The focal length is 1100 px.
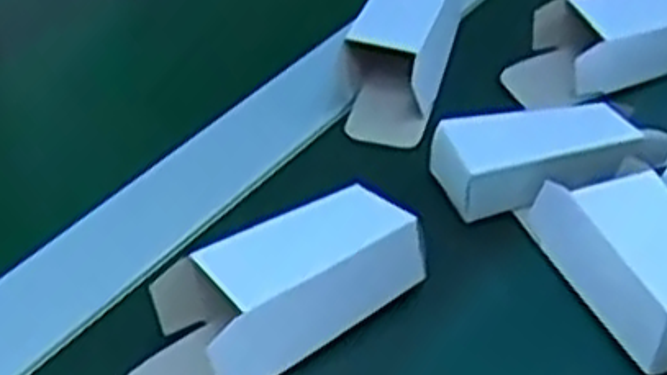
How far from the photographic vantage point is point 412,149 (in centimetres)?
57.8

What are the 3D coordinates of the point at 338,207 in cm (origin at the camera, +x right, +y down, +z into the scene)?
(0.2, 0.9, 48.7)

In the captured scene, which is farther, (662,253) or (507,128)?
(507,128)

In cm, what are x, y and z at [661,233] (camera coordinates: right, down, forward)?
(14.0, 2.0, 46.5)

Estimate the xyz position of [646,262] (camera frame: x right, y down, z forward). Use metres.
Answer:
(0.128, 0.031, 0.444)

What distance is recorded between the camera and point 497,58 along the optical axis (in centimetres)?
61.8

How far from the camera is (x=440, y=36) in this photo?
0.630 m

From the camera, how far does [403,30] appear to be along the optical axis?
1.992 feet

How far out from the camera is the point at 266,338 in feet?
1.652

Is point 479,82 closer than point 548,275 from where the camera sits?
No

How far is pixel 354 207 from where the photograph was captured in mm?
483

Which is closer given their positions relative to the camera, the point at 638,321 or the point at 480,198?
the point at 638,321

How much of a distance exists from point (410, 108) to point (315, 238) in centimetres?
14.5

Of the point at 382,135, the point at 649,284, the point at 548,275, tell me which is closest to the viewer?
the point at 649,284

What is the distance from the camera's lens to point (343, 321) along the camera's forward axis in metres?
0.496

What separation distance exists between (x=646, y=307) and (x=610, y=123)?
12.3 centimetres

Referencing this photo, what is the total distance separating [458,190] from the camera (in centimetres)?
51.8

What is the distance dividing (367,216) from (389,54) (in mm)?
149

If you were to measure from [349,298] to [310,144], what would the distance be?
0.119 meters

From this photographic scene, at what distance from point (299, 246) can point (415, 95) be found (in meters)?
0.156

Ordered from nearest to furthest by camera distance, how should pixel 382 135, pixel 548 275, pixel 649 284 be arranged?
pixel 649 284, pixel 548 275, pixel 382 135

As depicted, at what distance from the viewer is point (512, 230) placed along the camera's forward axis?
523 millimetres

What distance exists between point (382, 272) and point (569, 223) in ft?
0.287
